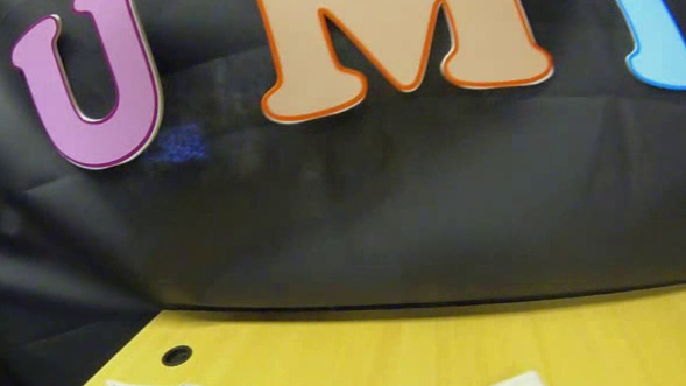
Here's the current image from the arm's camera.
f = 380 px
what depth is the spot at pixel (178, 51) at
395 mm
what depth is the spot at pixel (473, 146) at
420 mm
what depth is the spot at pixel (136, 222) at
500 mm
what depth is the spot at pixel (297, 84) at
408 mm
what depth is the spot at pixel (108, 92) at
408 mm
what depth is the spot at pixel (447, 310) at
522 mm
